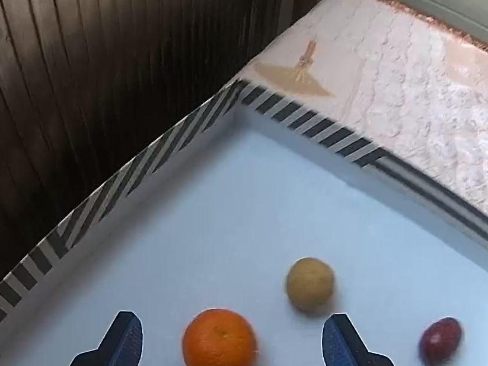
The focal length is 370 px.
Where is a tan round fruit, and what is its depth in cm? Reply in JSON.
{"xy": [310, 284], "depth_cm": 16.2}
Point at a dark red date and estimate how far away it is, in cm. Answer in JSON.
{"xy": [440, 340], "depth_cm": 15.2}
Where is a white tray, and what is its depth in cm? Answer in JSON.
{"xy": [295, 179], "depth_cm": 22.1}
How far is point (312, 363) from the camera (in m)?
0.16
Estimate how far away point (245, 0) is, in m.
0.48
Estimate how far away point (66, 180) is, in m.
0.32
